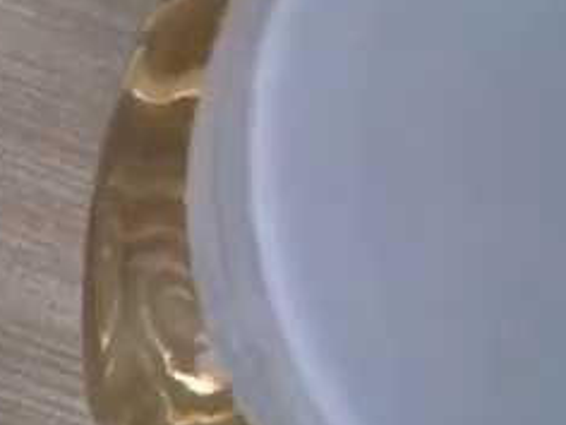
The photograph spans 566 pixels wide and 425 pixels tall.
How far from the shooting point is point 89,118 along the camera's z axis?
206mm

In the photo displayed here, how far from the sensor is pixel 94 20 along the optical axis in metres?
0.211

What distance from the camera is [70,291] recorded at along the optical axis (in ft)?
0.648

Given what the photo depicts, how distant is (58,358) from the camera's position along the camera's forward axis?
0.195 meters

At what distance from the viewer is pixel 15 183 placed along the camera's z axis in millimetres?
202

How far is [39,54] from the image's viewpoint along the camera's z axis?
20.8 cm

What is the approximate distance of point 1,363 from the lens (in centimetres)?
19.3

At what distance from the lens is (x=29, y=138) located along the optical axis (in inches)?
8.04

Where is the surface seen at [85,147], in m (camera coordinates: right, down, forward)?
(-0.053, -0.017, 0.204)

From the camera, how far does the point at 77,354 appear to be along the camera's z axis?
195 mm
